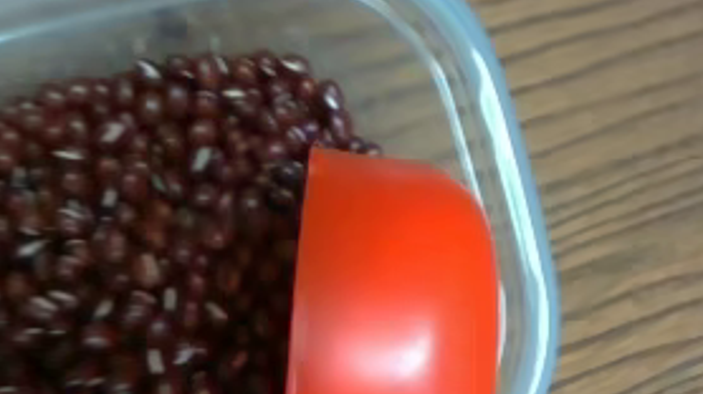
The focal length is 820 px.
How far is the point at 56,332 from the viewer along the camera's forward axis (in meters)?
0.148

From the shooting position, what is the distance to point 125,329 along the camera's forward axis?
5.97 inches

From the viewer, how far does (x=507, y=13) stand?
255 millimetres

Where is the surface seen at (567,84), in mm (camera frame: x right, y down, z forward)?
(66, -34, 263)

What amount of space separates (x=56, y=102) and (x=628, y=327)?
7.61 inches

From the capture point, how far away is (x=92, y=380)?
0.148 metres

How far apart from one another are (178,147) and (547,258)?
7.7cm

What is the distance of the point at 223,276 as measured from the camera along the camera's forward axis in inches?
6.37

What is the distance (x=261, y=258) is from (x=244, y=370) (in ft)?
0.075

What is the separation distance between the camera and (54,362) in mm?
146

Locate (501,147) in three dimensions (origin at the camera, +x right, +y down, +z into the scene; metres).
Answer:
(0.029, -0.009, 0.163)

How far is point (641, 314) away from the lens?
27.1 centimetres

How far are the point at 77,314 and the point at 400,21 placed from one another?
3.26 inches

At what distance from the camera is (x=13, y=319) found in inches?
5.72

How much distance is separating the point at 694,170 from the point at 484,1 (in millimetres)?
95

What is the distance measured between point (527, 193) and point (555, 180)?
0.321 feet

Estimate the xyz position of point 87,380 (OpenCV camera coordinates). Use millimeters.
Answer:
(-49, 34, 147)

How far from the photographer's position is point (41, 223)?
0.149 m
